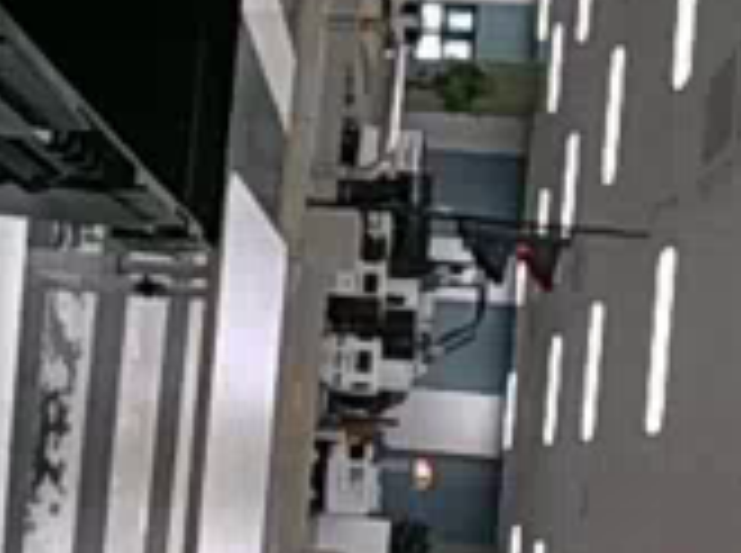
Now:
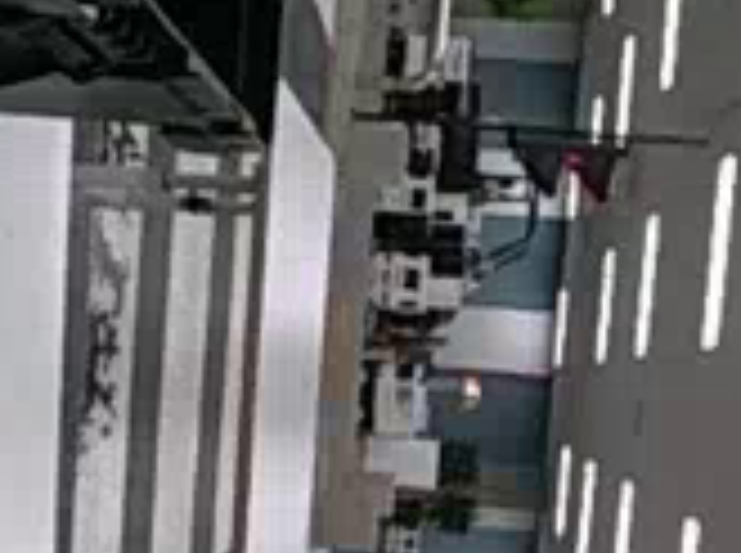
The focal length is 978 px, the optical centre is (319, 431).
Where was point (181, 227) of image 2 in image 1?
[135, 310]
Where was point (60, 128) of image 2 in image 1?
[16, 222]
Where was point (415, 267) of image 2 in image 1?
[367, 349]
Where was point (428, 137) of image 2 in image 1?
[381, 224]
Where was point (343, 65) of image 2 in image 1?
[299, 153]
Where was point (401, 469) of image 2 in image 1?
[353, 549]
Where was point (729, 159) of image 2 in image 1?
[669, 252]
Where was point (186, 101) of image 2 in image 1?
[133, 209]
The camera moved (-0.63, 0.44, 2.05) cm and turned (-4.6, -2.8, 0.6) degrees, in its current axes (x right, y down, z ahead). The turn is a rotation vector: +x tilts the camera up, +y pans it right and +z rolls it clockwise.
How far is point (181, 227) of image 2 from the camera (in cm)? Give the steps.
Same point in image 1: (135, 310)
Lens distortion: small
Corrected for the turn = (135, 310) rotated by (4.6, 2.8, -0.6) degrees = (180, 232)
Parallax in y = 232 - 227 = 5 px, too small to triangulate
Depth by eye ≈ 341.7 cm
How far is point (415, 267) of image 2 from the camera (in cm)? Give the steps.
Same point in image 1: (367, 349)
Lens distortion: small
Corrected for the turn = (367, 349) rotated by (4.6, 2.8, -0.6) degrees = (415, 268)
Parallax in y = 268 - 267 = 1 px, too small to triangulate
Depth by eye ≈ 933.9 cm
